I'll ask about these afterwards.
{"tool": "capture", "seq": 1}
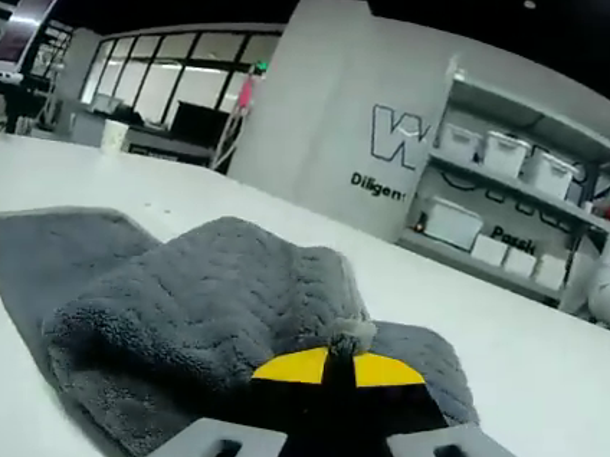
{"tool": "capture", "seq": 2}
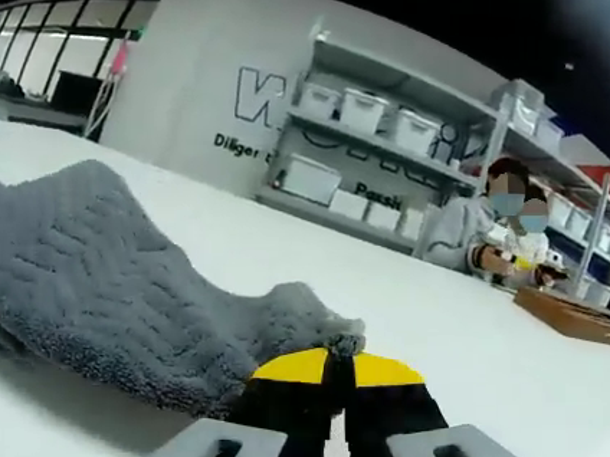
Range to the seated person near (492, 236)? The seated person near (492, 236) appears at a camera distance of 3.0 feet.
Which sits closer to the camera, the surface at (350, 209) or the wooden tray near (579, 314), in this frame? Looking at the surface at (350, 209) and the wooden tray near (579, 314), the camera sits closer to the wooden tray near (579, 314).
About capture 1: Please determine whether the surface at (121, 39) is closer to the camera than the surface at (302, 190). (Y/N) N
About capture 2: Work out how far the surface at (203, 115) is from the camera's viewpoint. In camera coordinates, the surface at (203, 115) has a depth of 8.0 feet.
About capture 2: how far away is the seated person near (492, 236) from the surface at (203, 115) The Euclidean distance from the surface at (203, 115) to the seated person near (492, 236) measures 7.9 feet.
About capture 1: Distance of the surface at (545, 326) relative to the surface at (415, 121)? The surface at (415, 121) and the surface at (545, 326) are 7.4 feet apart.
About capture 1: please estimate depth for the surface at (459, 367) The distance between the lens and the surface at (459, 367) is 0.5 feet.
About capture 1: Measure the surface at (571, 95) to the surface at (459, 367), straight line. As the crow flies, the surface at (571, 95) to the surface at (459, 367) is 10.1 feet.
